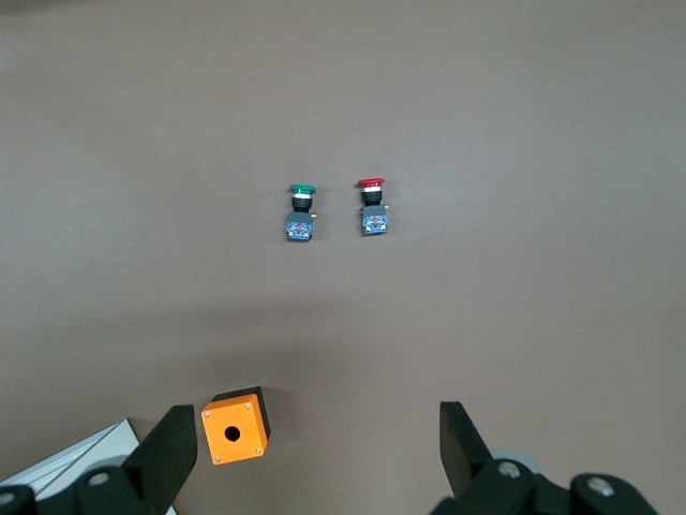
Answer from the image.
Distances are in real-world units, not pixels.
How distant is the spot at pixel (x=57, y=180) from the spot at pixel (x=340, y=235)?
approx. 42.9 centimeters

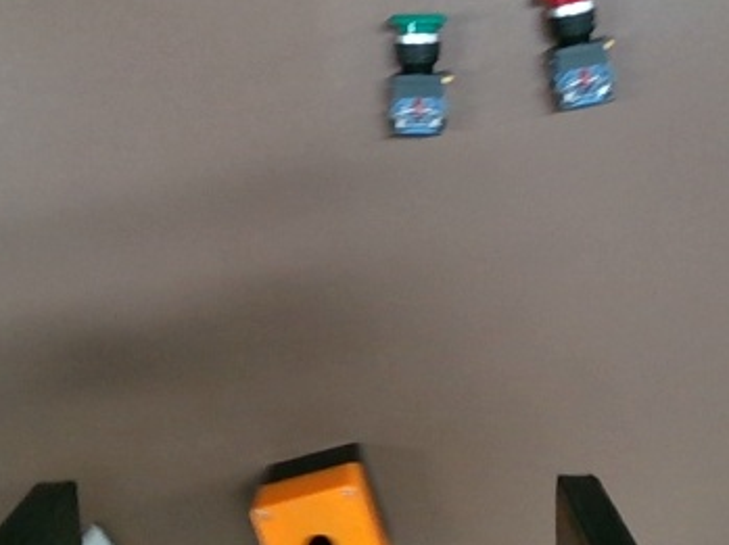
How distant is the spot at pixel (x=387, y=518) from the spot at pixel (x=489, y=431)?
approx. 10.4 centimeters

